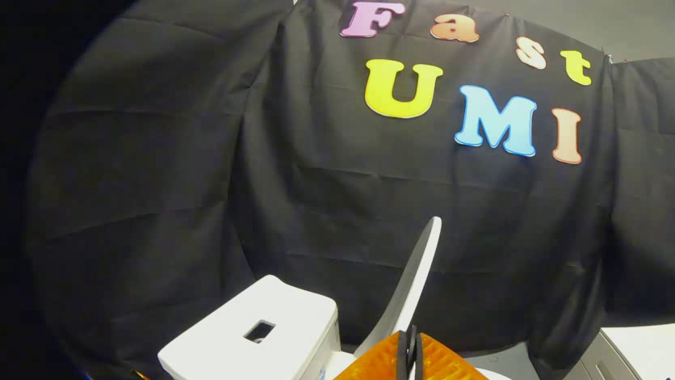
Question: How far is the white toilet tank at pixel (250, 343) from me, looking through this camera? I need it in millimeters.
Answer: The camera is 310 mm from the white toilet tank at pixel (250, 343).

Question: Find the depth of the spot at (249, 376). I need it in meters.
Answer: Its depth is about 0.243 m.

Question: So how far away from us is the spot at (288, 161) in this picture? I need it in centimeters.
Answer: Depth: 112.8 cm.

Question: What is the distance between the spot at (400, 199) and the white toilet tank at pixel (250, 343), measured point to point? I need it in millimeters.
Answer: roughly 829 mm

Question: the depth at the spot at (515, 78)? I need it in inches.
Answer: The camera is 36.6 in from the spot at (515, 78).

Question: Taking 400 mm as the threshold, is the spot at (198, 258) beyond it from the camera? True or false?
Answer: true

